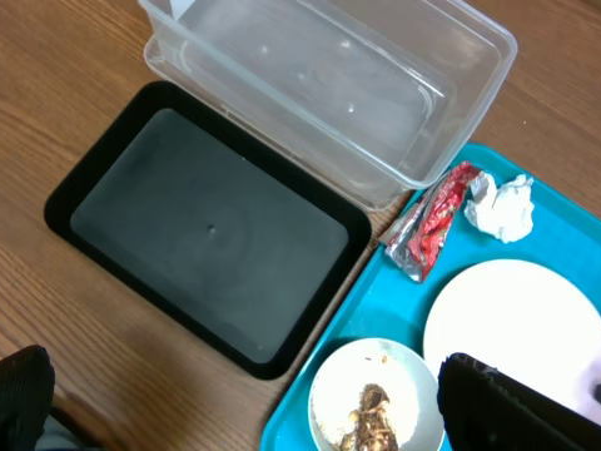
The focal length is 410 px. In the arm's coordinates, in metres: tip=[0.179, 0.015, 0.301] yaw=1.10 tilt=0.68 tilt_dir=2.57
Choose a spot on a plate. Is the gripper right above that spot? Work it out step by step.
Plate: at (512, 317)
Spot straight below the gripper: (218, 329)
Offset right in the image ≈ 0.296 m
Offset up in the image ≈ 0.015 m
Image right, in the arm's axes = (cos(yaw), sin(yaw)) = (cos(1.10), sin(1.10)) = (0.454, 0.891)
Image up, in the arm's axes = (-sin(yaw), cos(yaw)) = (-0.891, 0.454)
Move = offset right * image right + offset up * image up = 0.296 * (0.454, 0.891) + 0.015 * (-0.891, 0.454) = (0.121, 0.271) m
Target = tip + move = (0.179, 0.015) + (0.121, 0.271) = (0.300, 0.286) m
Distance to move = sqrt(0.121^2 + 0.271^2) = 0.297 m
Lined up (within 0.02 m)? 0.297 >= 0.02, so no
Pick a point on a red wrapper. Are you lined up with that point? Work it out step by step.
Red wrapper: at (415, 237)
Spot straight below the gripper: (218, 329)
Offset right in the image ≈ 0.190 m
Offset up in the image ≈ 0.091 m
Image right, in the arm's axes = (cos(yaw), sin(yaw)) = (cos(1.10), sin(1.10)) = (0.454, 0.891)
Image up, in the arm's axes = (-sin(yaw), cos(yaw)) = (-0.891, 0.454)
Move = offset right * image right + offset up * image up = 0.190 * (0.454, 0.891) + 0.091 * (-0.891, 0.454) = (0.005, 0.211) m
Target = tip + move = (0.179, 0.015) + (0.005, 0.211) = (0.184, 0.226) m
Distance to move = sqrt(0.005^2 + 0.211^2) = 0.211 m
Lined up (within 0.02 m)? 0.211 >= 0.02, so no
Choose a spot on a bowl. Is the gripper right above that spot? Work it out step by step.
Bowl: at (373, 361)
Spot straight below the gripper: (218, 329)
Offset right in the image ≈ 0.146 m
Offset up in the image ≈ -0.028 m
Image right, in the arm's axes = (cos(yaw), sin(yaw)) = (cos(1.10), sin(1.10)) = (0.454, 0.891)
Image up, in the arm's axes = (-sin(yaw), cos(yaw)) = (-0.891, 0.454)
Move = offset right * image right + offset up * image up = 0.146 * (0.454, 0.891) + (-0.028) * (-0.891, 0.454) = (0.091, 0.117) m
Target = tip + move = (0.179, 0.015) + (0.091, 0.117) = (0.270, 0.132) m
Distance to move = sqrt(0.091^2 + 0.117^2) = 0.148 m
Lined up (within 0.02 m)? 0.148 >= 0.02, so no
